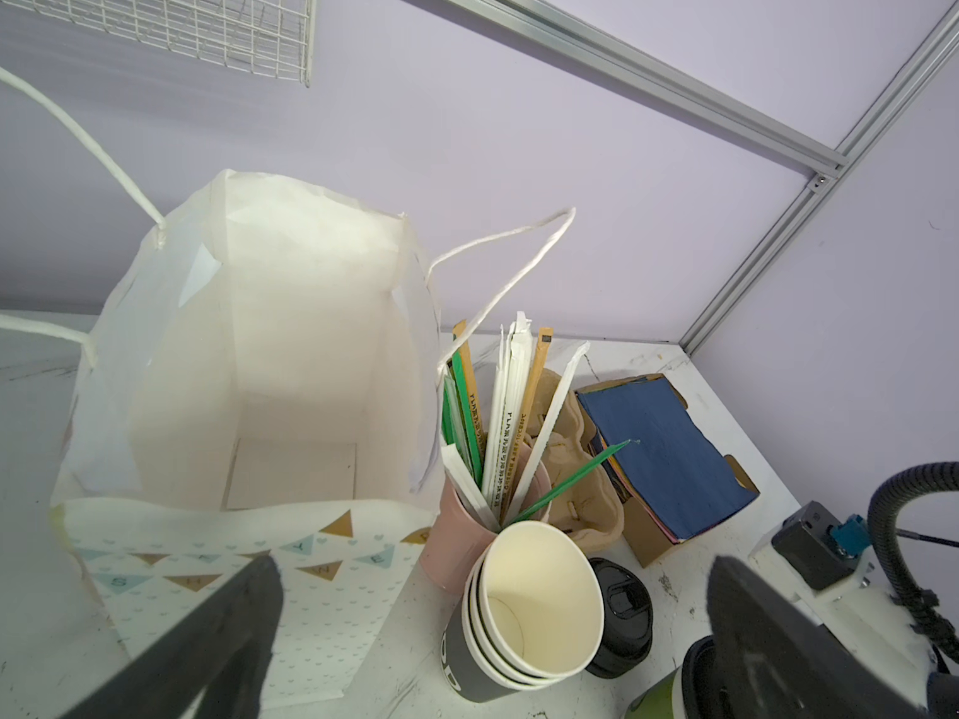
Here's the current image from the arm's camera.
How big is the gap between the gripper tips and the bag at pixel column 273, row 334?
~31.3 cm
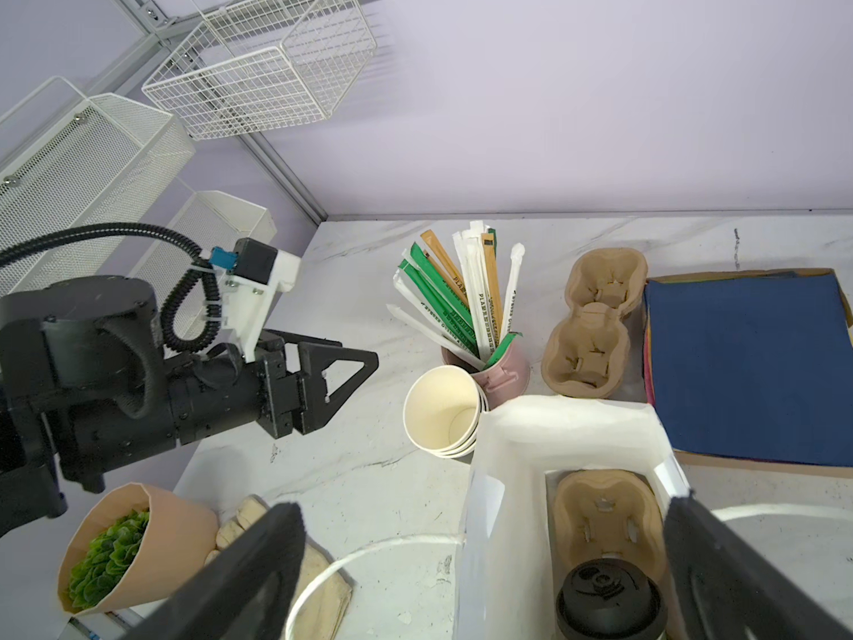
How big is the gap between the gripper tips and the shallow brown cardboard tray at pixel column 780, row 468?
~43.5 cm
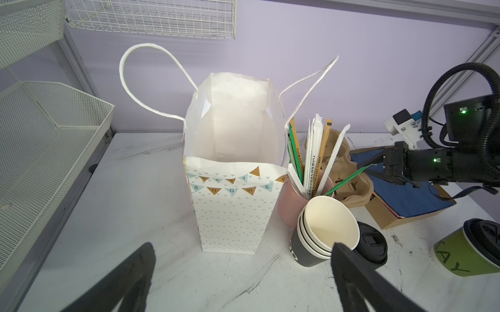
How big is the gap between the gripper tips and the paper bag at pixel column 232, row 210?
~15.6 cm
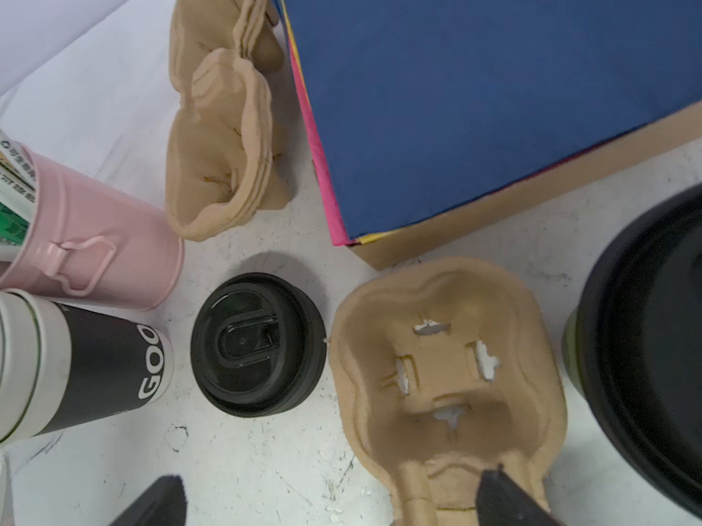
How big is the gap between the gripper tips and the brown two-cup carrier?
~14.0 cm
